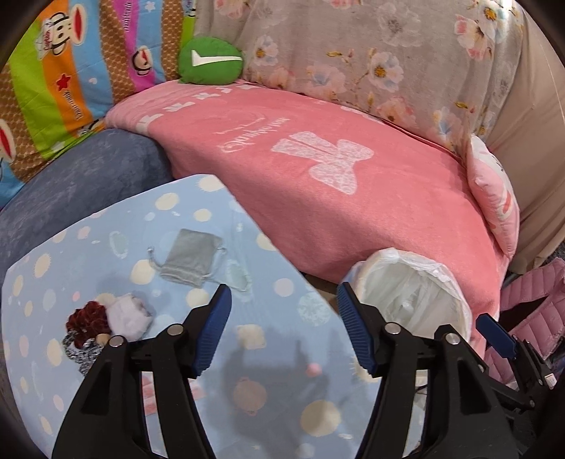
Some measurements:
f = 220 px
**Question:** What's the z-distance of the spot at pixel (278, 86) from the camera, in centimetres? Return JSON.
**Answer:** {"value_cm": 96.3}

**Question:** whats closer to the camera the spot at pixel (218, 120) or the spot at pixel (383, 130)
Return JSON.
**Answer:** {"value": "spot at pixel (218, 120)"}

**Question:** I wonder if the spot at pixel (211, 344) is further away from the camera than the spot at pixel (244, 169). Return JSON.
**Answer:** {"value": false}

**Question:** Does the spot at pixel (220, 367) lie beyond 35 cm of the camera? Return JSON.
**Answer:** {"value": false}

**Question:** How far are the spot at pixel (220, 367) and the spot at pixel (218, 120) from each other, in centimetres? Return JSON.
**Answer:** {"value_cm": 61.9}

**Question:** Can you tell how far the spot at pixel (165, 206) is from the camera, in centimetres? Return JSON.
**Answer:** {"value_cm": 38.4}

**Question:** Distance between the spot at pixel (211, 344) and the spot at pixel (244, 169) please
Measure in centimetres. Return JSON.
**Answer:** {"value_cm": 41.9}

